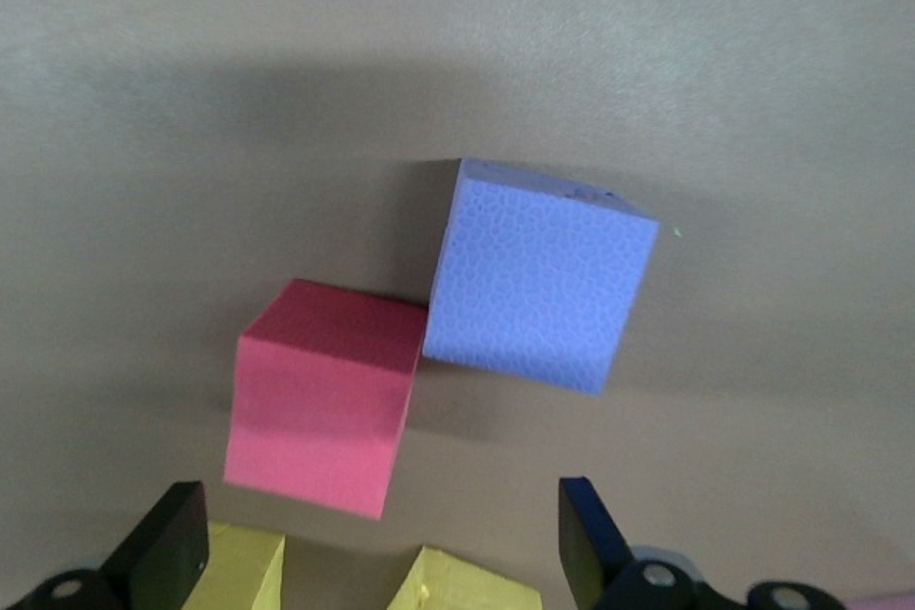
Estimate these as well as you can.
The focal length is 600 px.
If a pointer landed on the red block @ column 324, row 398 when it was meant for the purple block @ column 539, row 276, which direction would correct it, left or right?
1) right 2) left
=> 1
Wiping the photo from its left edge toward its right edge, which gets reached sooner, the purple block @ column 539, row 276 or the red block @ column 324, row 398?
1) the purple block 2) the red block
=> 2
